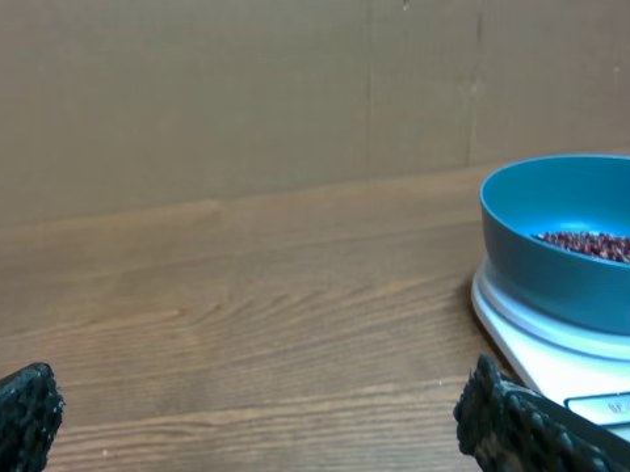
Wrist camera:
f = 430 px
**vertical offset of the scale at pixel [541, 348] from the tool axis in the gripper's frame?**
0.120 m down.

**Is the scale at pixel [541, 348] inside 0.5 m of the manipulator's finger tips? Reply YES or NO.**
YES.

